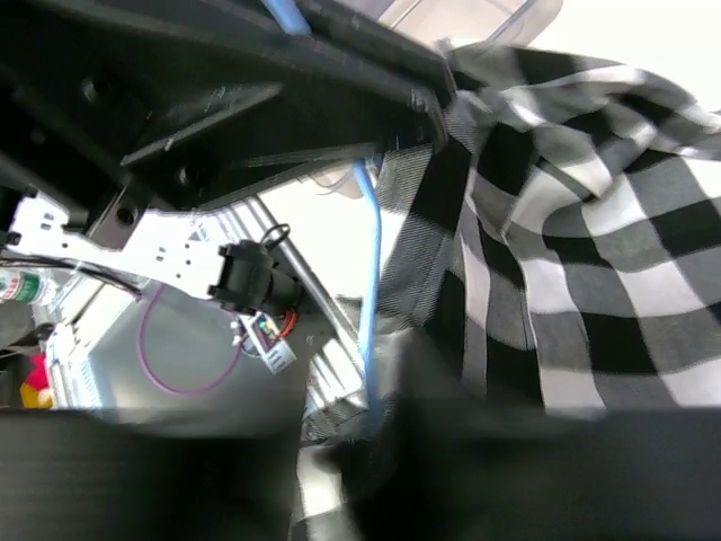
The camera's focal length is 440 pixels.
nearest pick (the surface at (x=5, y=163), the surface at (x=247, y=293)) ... the surface at (x=5, y=163)
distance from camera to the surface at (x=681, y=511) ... 2.9 centimetres
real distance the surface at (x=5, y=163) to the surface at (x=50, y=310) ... 105.6 centimetres
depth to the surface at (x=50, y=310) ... 96.2 centimetres
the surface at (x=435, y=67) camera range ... 10.1 centimetres
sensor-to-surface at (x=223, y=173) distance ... 12.0 centimetres
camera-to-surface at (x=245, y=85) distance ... 9.3 centimetres
